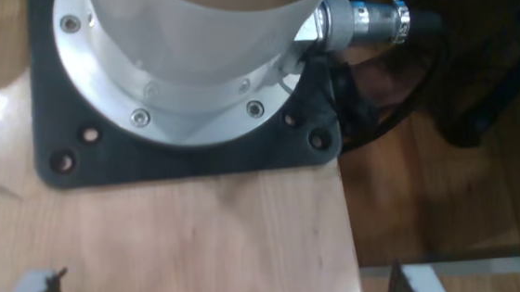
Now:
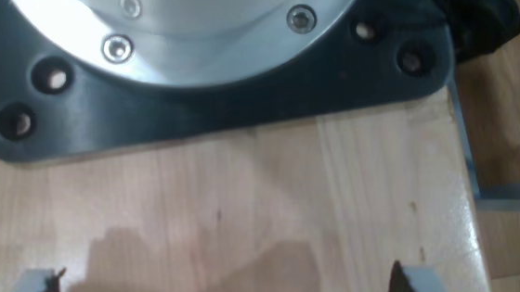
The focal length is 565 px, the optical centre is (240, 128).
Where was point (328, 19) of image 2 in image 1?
[270, 111]
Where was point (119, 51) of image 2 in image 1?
[140, 119]
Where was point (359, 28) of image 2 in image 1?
[287, 118]
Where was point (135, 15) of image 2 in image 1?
[152, 97]
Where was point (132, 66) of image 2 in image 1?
[148, 129]
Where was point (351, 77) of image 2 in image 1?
[281, 147]
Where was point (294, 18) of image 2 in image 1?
[251, 108]
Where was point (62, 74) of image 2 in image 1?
[95, 132]
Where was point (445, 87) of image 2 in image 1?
[336, 158]
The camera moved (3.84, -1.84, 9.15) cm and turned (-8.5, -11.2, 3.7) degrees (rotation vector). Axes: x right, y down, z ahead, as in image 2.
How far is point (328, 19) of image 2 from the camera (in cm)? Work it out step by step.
Same point in image 1: (270, 111)
Lens distortion: small
Without the rotation = (270, 111) rotated by (8.5, 11.2, -3.7) degrees = (381, 18)
Parallax in x = 381 - 328 = 53 px
Pixels from centre = 381 - 240 = 141 px
Depth = (focal length × move right - pixels from centre × move ahead) / parallax = (565 × 3.84 - 141 × 9.15) / 53 = (2169.6 - 1290.15) / 53 = 879.45 / 53 = 16.6 cm
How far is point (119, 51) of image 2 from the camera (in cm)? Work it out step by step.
Same point in image 1: (140, 119)
Lens distortion: small
Without the rotation = (140, 119) rotated by (8.5, 11.2, -3.7) degrees = (248, 38)
Parallax in x = 248 - 119 = 129 px
Pixels from centre = 248 - 240 = 8 px
Depth = (focal length × move right - pixels from centre × move ahead) / parallax = (565 × 3.84 - 8 × 9.15) / 129 = (2169.6 - 73.2) / 129 = 2096.4 / 129 = 16.3 cm
